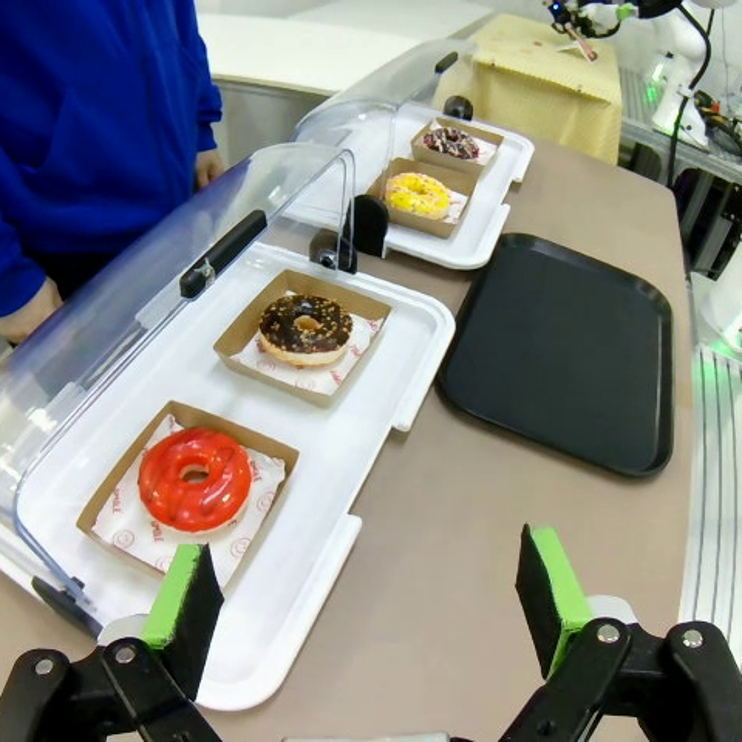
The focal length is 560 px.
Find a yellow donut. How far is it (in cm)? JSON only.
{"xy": [419, 194], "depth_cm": 74.8}
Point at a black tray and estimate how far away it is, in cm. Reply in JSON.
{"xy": [560, 354], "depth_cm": 59.4}
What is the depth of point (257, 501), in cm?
45.4
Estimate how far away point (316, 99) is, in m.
1.116
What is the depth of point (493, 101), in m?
1.204
